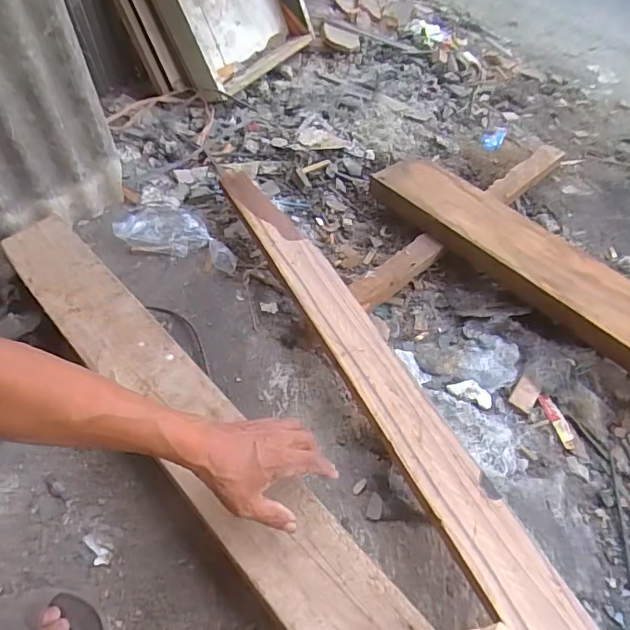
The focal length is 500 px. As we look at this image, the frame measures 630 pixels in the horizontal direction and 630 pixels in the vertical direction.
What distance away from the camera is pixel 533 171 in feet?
3.82

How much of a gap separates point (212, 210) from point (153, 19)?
0.42 meters

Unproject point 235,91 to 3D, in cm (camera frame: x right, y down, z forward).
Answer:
(-19.1, -53.6, 121.0)

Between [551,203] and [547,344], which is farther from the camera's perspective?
[551,203]

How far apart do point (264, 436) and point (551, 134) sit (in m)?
1.28

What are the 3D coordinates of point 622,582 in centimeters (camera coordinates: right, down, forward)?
(39.3, 34.1, 64.4)

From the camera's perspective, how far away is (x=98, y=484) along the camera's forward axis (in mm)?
646

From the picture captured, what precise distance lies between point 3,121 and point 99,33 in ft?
1.32

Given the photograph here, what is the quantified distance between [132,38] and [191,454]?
0.96m

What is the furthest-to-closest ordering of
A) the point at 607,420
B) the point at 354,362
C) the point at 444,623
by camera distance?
1. the point at 607,420
2. the point at 354,362
3. the point at 444,623

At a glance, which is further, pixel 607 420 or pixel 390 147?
pixel 390 147

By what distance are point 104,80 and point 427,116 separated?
2.566 ft

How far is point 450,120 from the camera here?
4.320 feet

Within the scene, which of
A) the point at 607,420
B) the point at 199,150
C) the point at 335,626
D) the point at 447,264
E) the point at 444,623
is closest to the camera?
the point at 335,626

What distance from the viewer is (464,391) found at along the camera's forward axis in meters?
0.80

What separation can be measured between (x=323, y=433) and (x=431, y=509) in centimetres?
19.2

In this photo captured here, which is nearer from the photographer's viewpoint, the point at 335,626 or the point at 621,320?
the point at 335,626

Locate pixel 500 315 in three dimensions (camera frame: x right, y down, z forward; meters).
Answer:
(0.320, 0.002, 0.872)

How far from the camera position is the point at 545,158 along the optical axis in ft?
3.96

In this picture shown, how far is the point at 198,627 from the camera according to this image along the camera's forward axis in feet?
1.82

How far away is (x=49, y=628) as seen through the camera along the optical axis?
1.715 feet

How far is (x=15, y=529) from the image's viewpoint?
1.971ft

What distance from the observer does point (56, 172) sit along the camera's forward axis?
872 millimetres
